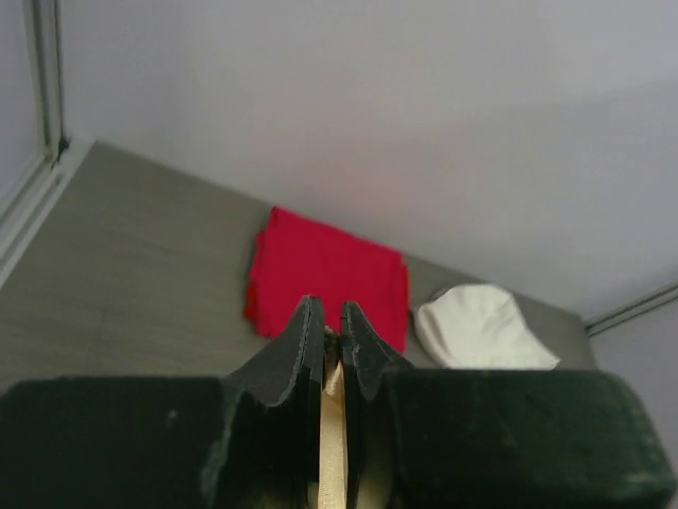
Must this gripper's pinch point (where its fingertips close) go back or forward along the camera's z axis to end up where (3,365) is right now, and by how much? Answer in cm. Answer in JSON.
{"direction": "forward", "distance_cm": 30.0}

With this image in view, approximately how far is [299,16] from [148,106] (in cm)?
26.7

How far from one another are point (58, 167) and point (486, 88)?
641 millimetres

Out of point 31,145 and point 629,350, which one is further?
point 629,350

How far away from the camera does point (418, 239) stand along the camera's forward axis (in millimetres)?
812

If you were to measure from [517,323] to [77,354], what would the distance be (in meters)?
0.737

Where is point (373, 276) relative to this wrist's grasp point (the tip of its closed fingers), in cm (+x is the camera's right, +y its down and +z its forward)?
(6.1, 1.5, 57.6)

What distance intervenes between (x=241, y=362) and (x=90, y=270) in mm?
233

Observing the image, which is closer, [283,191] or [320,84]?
[320,84]

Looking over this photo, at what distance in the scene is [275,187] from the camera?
0.725m

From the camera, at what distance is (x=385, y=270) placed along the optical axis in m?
0.735

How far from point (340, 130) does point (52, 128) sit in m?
0.439

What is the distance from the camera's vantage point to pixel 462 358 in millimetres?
737

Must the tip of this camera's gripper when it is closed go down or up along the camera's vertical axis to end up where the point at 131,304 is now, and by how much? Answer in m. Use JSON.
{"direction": "down", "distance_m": 0.045}

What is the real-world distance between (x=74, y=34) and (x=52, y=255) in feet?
0.940

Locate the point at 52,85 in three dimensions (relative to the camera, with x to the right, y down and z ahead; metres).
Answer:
(-0.404, -0.240, 0.577)

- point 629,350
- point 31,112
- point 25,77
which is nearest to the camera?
point 25,77

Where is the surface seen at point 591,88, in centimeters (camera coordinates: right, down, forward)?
(33.7, -22.5, 55.1)

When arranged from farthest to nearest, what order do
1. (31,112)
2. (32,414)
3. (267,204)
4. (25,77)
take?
(267,204) > (31,112) > (25,77) > (32,414)

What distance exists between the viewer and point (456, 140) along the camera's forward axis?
2.065 ft

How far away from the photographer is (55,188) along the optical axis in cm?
60.9

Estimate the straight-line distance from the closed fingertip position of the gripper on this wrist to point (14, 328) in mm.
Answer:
497

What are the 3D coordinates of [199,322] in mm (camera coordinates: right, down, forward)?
(-195, 92, 578)

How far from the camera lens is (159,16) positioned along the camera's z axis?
50.8cm

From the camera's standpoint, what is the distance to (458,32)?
1.654ft

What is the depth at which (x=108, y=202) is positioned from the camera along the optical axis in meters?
0.612

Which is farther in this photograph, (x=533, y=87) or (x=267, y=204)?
(x=267, y=204)
